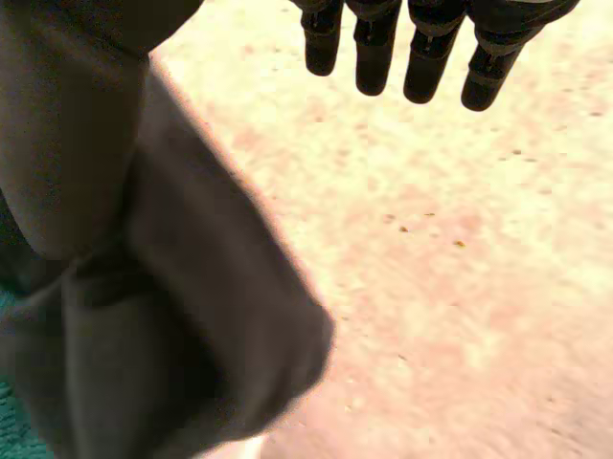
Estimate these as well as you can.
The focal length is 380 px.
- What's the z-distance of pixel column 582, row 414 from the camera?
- Looking through the camera, pixel column 582, row 414 is about 47.1 cm away.
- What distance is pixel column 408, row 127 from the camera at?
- The depth of pixel column 408, row 127 is 51.5 cm.
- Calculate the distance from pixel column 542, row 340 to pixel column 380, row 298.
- The distance separating pixel column 542, row 340 and pixel column 380, row 298 is roughly 21.1 cm.
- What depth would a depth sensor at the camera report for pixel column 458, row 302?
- The range from the camera to pixel column 458, row 302 is 49.6 cm.
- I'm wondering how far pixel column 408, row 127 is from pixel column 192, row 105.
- Between pixel column 192, row 105 and pixel column 408, row 127, the distance is 31.2 cm.
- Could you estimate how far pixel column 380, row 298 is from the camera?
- By my estimate, pixel column 380, row 298 is 50.9 cm from the camera.
